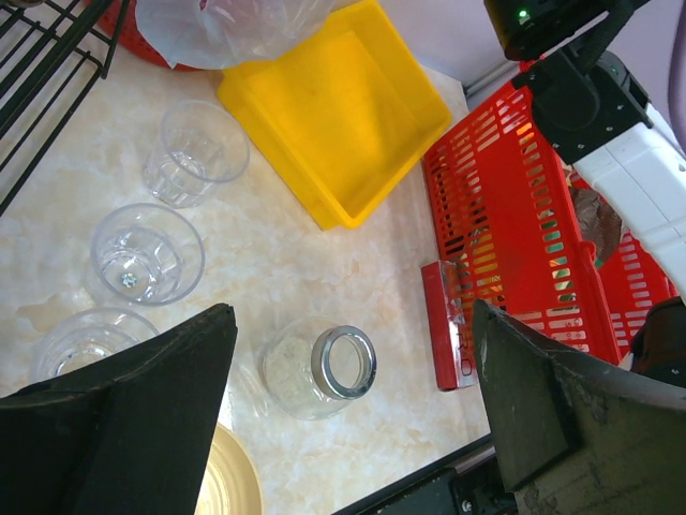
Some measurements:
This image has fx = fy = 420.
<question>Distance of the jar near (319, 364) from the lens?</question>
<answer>37.6 cm</answer>
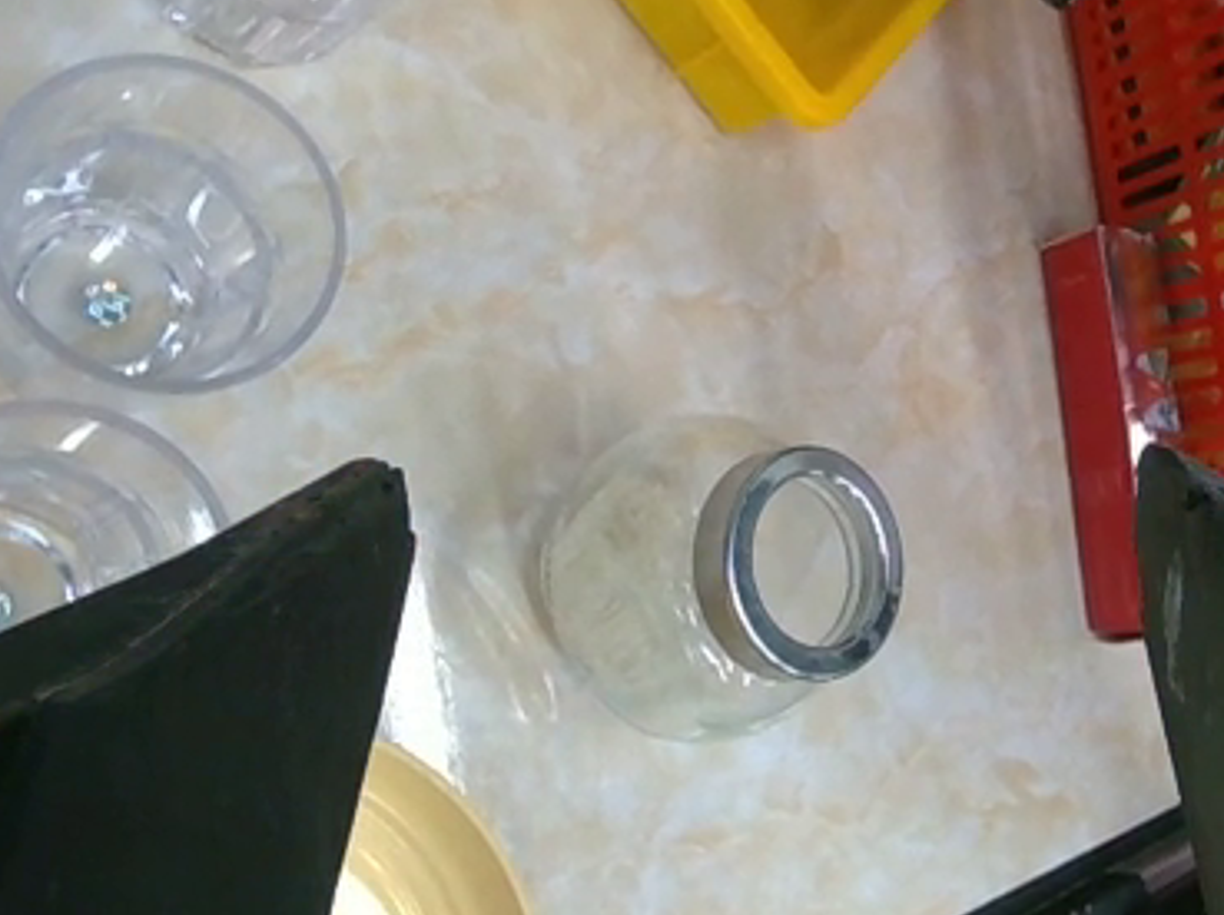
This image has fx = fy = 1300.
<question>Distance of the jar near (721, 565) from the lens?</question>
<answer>36.3 cm</answer>
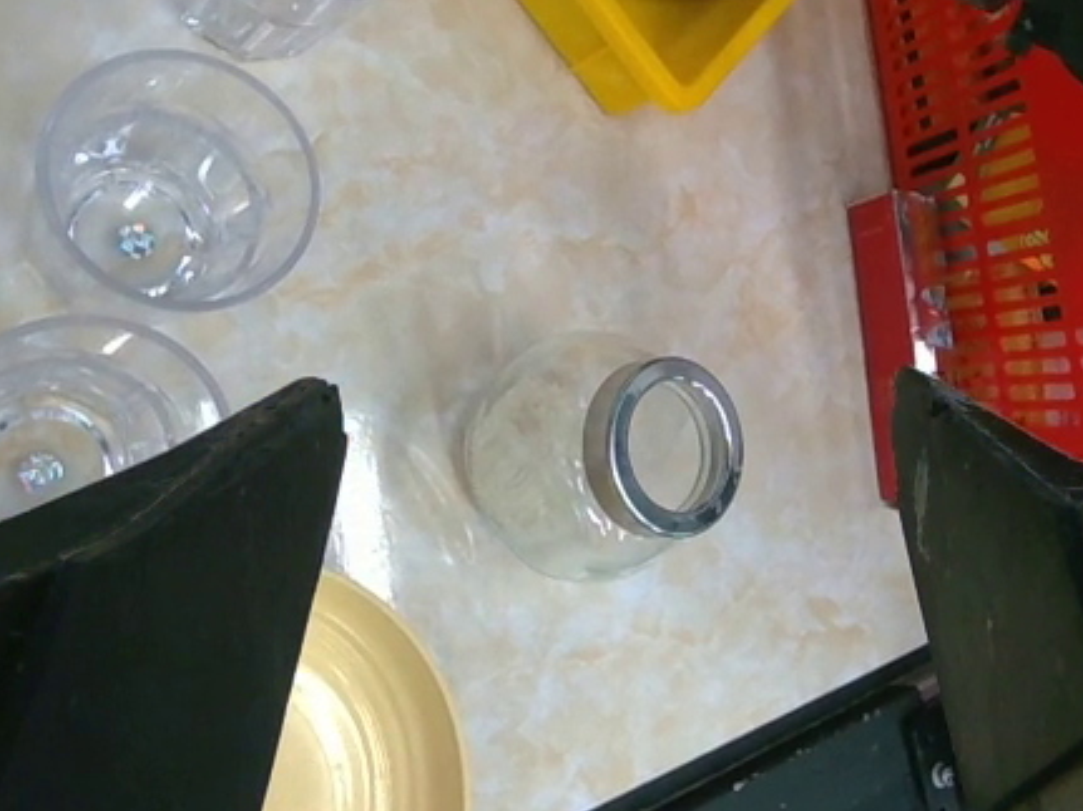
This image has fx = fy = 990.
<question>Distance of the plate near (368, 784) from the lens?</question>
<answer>37.8 cm</answer>
